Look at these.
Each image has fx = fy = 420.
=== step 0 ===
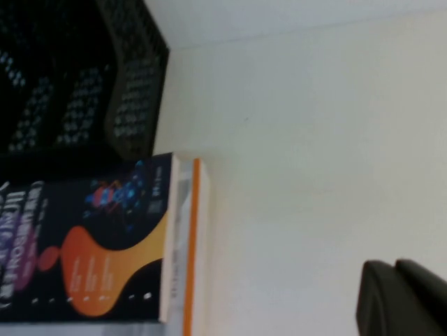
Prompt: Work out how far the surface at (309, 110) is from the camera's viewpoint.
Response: 51cm.

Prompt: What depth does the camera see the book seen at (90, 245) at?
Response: 41cm.

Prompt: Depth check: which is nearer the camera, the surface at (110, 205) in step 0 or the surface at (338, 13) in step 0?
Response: The surface at (110, 205) in step 0.

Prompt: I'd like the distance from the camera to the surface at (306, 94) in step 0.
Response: 52cm.

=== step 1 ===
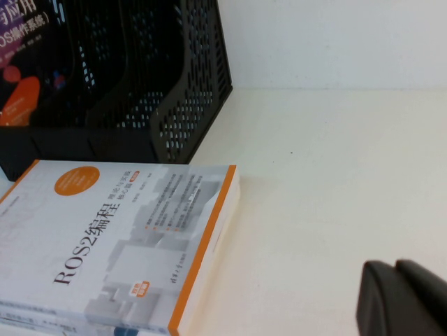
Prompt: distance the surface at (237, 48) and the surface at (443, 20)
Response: 28cm.

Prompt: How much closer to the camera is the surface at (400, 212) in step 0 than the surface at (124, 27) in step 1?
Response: 22cm.

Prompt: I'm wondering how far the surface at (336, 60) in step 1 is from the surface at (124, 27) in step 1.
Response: 31cm.

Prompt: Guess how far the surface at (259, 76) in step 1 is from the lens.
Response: 66cm.

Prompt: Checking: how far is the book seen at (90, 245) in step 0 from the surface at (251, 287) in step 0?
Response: 16cm.

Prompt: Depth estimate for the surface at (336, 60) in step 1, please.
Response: 60cm.

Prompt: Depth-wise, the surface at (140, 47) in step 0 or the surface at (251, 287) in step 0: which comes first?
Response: The surface at (251, 287) in step 0.

